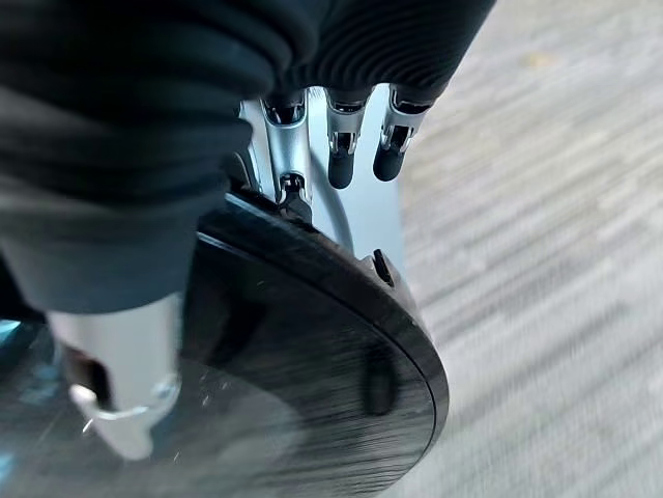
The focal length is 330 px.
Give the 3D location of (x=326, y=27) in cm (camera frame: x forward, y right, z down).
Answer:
(6.6, 0.3, -4.7)

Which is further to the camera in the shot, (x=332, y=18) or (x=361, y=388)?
(x=361, y=388)

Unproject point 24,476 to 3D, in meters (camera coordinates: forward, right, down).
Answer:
(0.142, -0.127, 0.093)

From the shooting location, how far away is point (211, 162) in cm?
6.2

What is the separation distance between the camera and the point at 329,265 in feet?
0.299

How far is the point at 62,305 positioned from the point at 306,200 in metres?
0.098

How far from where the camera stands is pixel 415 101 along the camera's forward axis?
0.112 meters

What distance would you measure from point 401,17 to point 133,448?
146 mm

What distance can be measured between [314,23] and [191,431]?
0.150 m

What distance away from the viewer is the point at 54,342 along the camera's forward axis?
0.322 ft

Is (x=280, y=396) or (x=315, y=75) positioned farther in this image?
(x=280, y=396)

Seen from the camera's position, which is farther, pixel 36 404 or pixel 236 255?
pixel 36 404

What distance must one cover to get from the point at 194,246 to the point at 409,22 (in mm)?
66

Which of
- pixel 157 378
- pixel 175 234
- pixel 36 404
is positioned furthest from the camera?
pixel 36 404

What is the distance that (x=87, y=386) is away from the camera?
0.078m

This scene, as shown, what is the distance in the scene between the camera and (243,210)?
3.17 inches

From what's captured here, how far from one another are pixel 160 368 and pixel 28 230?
0.139 feet

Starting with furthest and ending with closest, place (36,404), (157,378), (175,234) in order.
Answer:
(36,404) → (157,378) → (175,234)

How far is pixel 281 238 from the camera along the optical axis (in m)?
0.083

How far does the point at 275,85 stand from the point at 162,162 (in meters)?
0.043

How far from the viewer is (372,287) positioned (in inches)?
3.81

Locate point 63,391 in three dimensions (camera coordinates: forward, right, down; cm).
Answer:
(11.8, -8.9, 4.6)

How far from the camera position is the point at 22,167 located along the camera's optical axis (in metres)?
0.052
